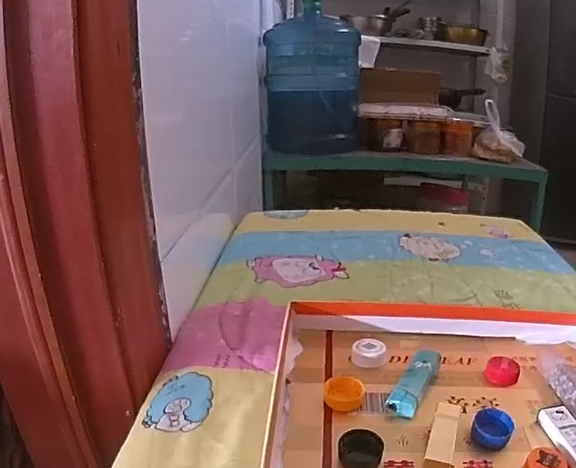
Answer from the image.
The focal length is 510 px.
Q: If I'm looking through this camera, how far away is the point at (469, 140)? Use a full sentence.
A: The point at (469, 140) sits 1427 millimetres from the camera.
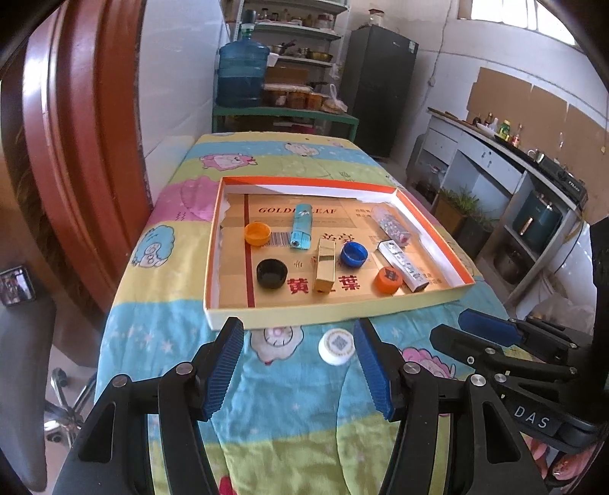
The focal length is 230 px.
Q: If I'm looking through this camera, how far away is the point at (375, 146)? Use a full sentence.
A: The point at (375, 146) sits 2226 millimetres from the camera.
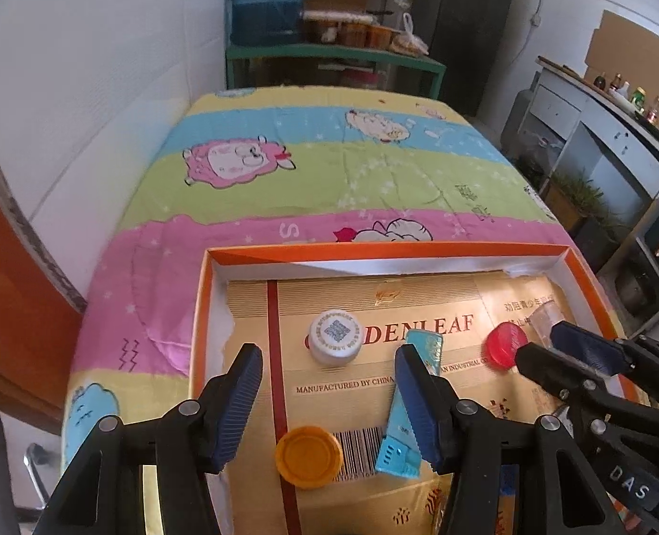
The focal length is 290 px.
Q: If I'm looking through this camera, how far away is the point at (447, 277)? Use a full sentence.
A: The point at (447, 277) sits 204 millimetres from the camera.
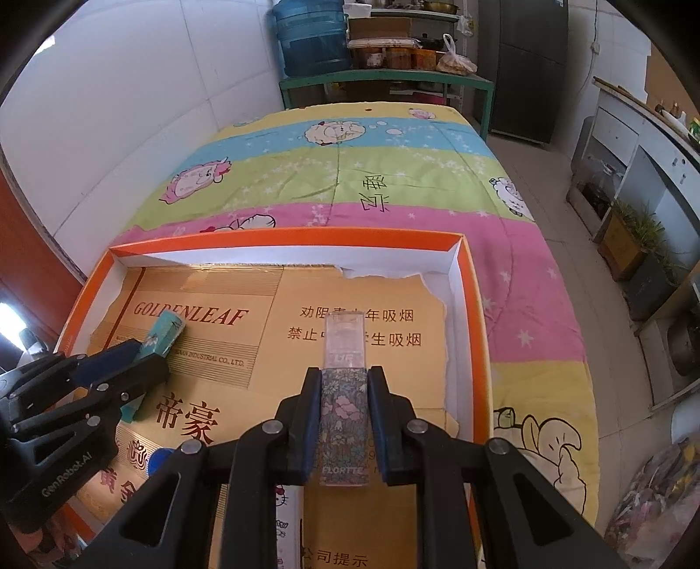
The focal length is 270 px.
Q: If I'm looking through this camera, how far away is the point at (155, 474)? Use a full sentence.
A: The point at (155, 474) sits 50 millimetres from the camera.
